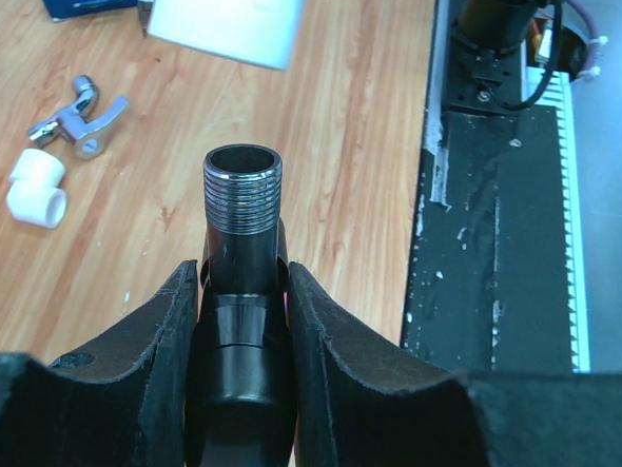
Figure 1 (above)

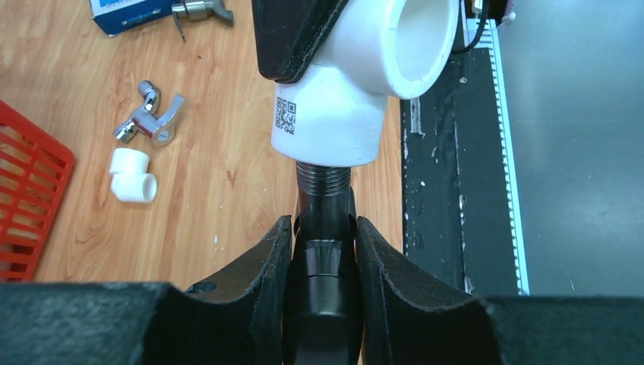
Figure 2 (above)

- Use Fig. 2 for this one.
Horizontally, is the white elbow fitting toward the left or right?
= left
